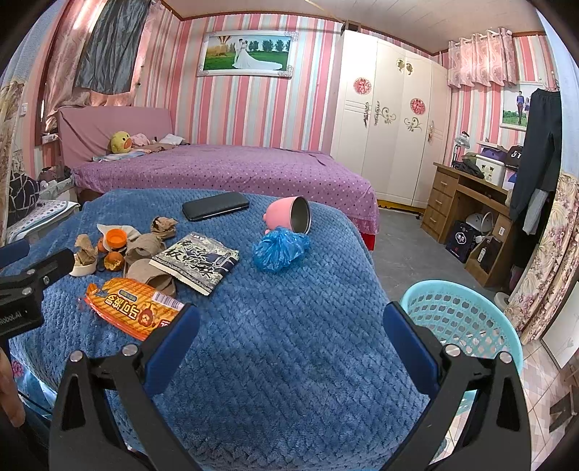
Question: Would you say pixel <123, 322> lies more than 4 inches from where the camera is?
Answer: Yes.

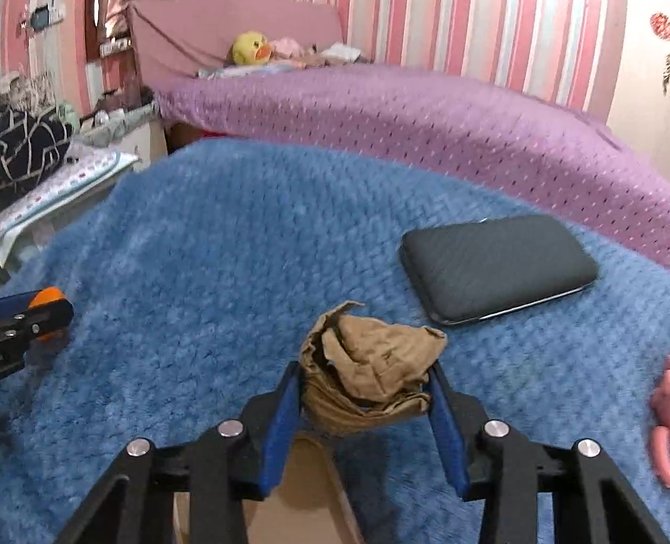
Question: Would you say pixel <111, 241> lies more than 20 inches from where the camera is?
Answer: No.

